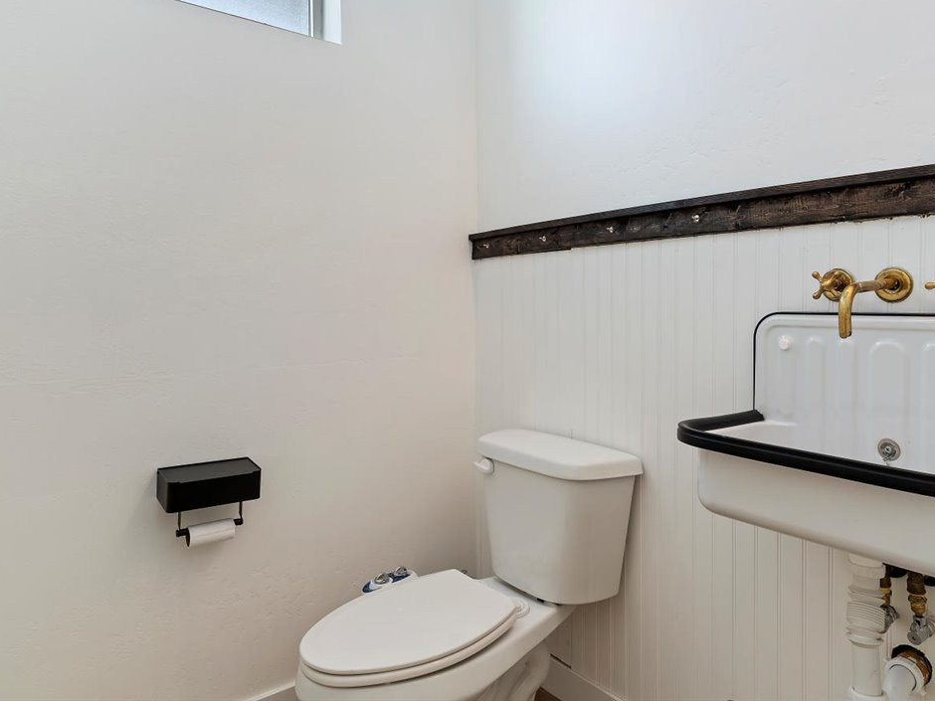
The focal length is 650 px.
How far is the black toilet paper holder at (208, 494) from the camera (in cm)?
155.1
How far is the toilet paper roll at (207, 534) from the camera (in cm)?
156.9
